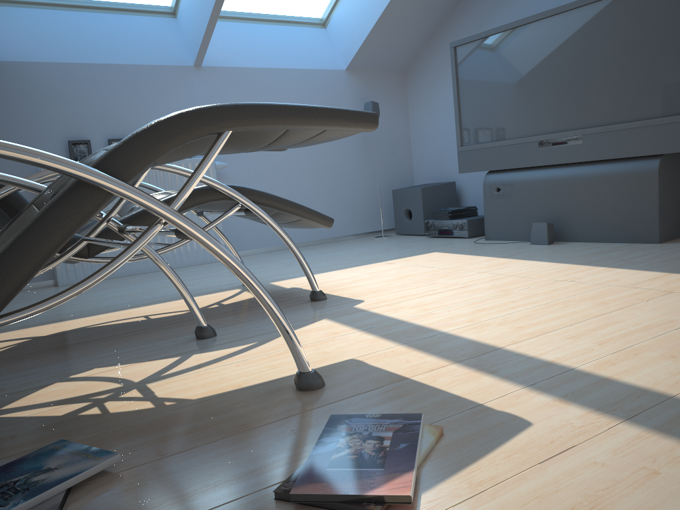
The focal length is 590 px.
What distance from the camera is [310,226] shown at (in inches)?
111

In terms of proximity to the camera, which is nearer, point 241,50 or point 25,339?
point 25,339

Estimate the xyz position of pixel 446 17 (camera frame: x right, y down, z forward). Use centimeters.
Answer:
(91, -203, 503)

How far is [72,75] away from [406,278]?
279 cm

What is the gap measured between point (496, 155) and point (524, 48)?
72 cm

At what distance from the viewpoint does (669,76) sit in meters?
3.17

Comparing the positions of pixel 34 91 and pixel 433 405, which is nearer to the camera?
pixel 433 405

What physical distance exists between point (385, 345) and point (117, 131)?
321 cm

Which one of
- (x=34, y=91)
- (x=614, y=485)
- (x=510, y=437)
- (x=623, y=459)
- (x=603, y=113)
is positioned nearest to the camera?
(x=614, y=485)

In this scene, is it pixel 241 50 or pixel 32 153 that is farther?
pixel 241 50

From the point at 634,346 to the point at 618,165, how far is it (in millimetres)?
2204

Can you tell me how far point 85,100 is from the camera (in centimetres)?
410

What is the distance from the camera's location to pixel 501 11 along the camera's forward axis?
4550 millimetres

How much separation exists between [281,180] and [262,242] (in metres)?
0.54

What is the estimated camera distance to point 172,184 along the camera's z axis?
4.33 m

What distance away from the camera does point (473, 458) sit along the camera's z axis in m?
1.03

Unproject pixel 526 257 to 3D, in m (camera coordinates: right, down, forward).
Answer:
(1.03, 0.02, 3.24)

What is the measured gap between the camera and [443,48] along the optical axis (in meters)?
5.13

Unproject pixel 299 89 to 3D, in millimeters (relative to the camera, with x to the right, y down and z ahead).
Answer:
(-341, -1399, 4992)

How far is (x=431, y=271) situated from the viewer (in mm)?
3104

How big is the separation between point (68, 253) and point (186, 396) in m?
0.65

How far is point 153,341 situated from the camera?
213cm

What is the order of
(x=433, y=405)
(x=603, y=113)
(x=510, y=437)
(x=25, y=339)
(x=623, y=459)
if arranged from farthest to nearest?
1. (x=603, y=113)
2. (x=25, y=339)
3. (x=433, y=405)
4. (x=510, y=437)
5. (x=623, y=459)
